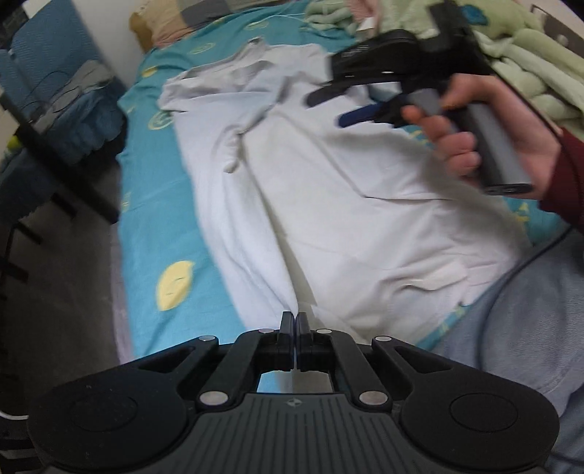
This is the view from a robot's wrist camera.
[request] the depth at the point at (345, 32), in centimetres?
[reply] 59.2 cm
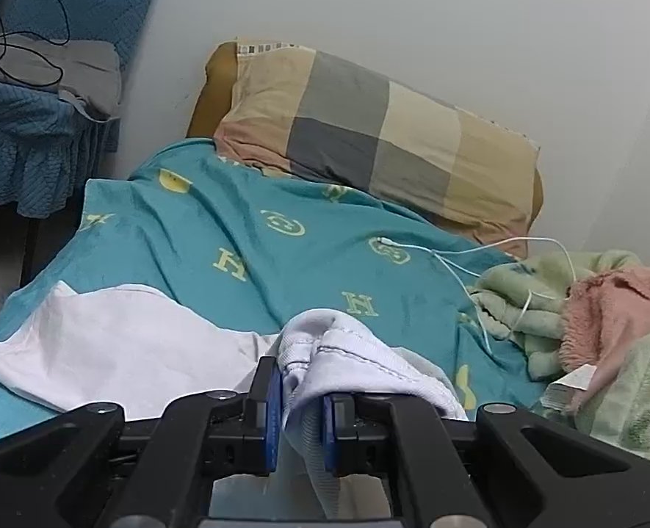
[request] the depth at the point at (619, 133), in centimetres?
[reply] 133.5 cm
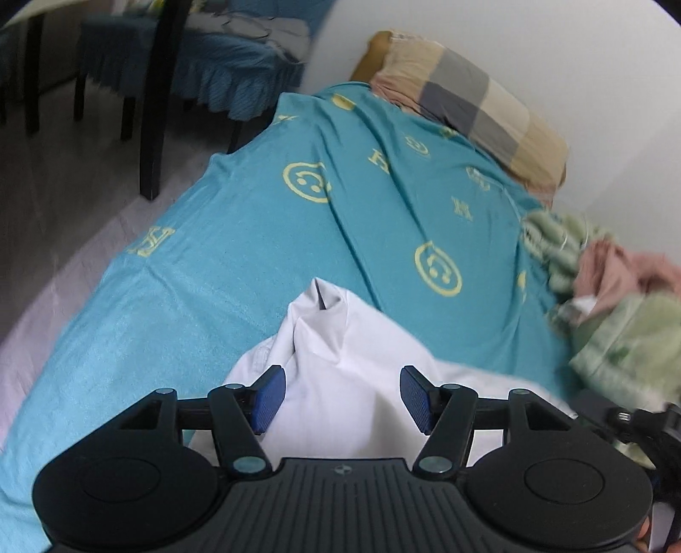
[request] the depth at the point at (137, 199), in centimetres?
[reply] 71.7 cm
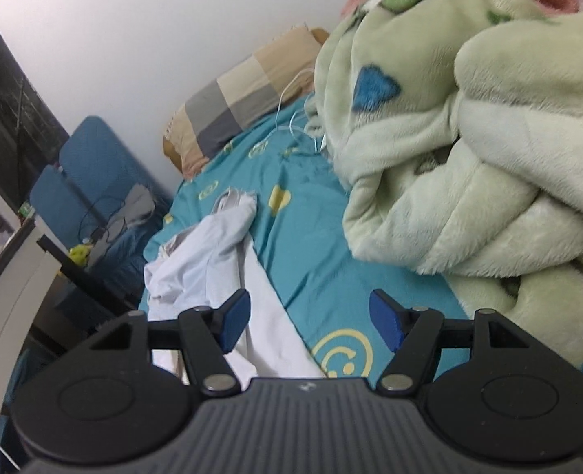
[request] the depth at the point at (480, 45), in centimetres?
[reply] 13.8 cm
